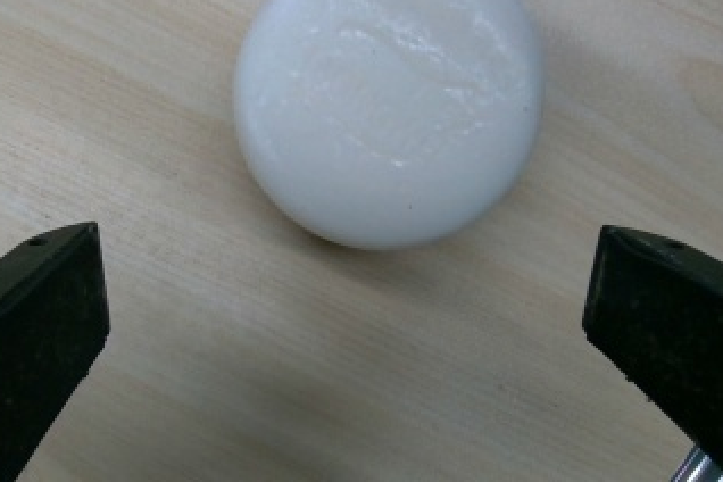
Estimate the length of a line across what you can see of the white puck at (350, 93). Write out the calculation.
Actual size ≈ 6.2 cm
Edge pixels: (235, 93), (539, 93)
Apparent size = 539 - 235 = 304 px
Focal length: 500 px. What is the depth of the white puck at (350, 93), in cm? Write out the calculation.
Depth = focal length × actual size / apparent size = 500 × 6.2 / 304 = 10.2 cm
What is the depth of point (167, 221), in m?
0.14
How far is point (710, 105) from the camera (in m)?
0.13
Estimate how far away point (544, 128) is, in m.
0.13
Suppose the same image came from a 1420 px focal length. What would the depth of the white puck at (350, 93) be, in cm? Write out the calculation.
Depth = focal length × actual size / apparent size = 1420 × 6.2 / 304 = 29.0 cm
